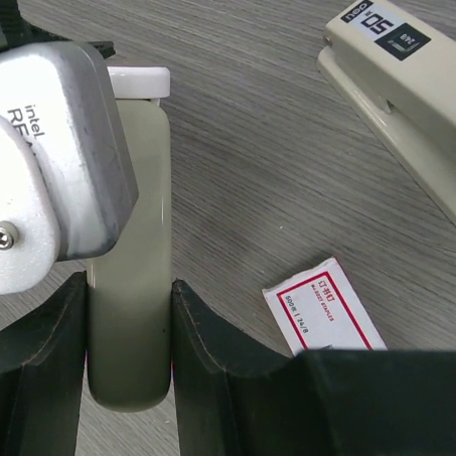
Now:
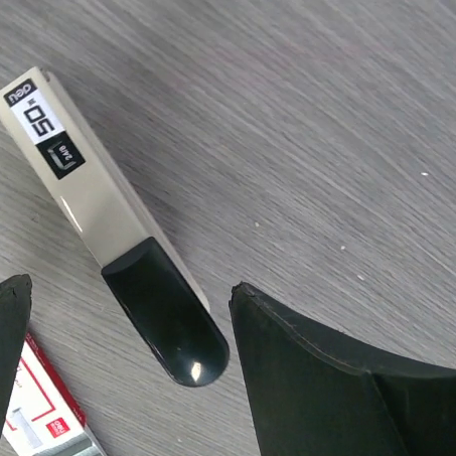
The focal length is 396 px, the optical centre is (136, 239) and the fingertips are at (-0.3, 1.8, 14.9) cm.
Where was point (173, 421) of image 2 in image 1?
out of view
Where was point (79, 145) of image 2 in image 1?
[421, 29]
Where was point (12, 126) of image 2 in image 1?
[349, 34]
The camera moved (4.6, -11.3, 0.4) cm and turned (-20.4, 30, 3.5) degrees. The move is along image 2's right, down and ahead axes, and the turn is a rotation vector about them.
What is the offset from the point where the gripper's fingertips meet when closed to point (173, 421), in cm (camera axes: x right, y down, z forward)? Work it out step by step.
In image 1: out of view, so can't triangulate
Depth ~ 23.0 cm
Right of the camera = (x - centre x) * depth / focal length = (173 - 136) * 23.0 / 396 = 2.1 cm
Down from the camera = (y - centre y) * depth / focal length = (421 - 239) * 23.0 / 396 = 10.6 cm
Offset = (right, down, depth) - fingertips = (2.1, 10.6, 23.0) - (-0.3, 1.8, 14.9) = (2.4, 8.8, 8.1) cm
Between the fingers? no
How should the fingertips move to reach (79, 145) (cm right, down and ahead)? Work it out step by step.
In image 1: (421, 29)
Lens distortion: small
With the camera's turn undone = (421, 29) rotated by (20.4, -30, -3.5) degrees = (194, -138)
Parallax in y = -138 - 145 = -283 px
Pixels from centre = -138 - 239 = -377 px
Depth = (focal length * move down - pixels from centre * move ahead) / parallax = (396 * (-11.3) - (-377) * 0.4) / (-283) = (-4474.8 - (-150.8)) / (-283) = -4324 / (-283) = 15.3 cm
Right of the camera = (x - centre x) * depth / focal length = (79 - 136) * 15.3 / 396 = -2.2 cm
Down from the camera = (y - centre y) * depth / focal length = (145 - 239) * 15.3 / 396 = -3.6 cm
Offset = (right, down, depth) - fingertips = (-2.2, -3.6, 15.3) - (-0.3, 1.8, 14.9) = (-1.9, -5.4, 0.4) cm
Between the fingers? no
